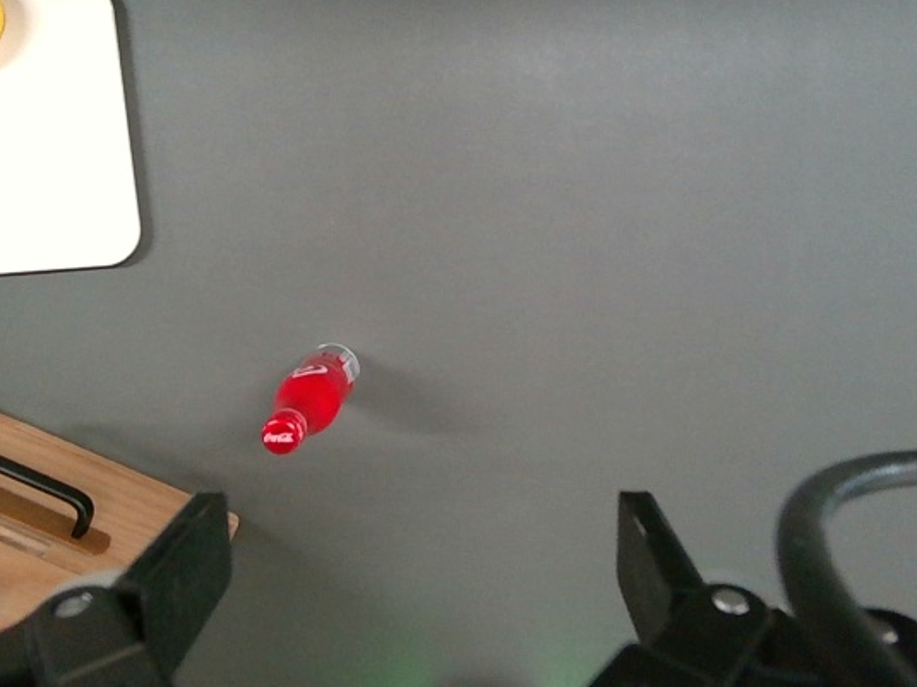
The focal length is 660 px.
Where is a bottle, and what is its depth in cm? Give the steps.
Location: (314, 391)
Opposite edges: (282, 385), (336, 414)
Apparent size = √((336 - 282)² + (414 - 385)²) = 61 px
Physical size ≈ 5.1 cm
Distance from the camera = focal length × physical size / apparent size = 660 × 5.1 / 61 = 55.2 cm
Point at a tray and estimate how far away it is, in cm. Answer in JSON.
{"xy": [16, 156], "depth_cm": 61.8}
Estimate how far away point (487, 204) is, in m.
0.631
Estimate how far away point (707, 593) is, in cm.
9.7
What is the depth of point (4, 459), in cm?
54.0
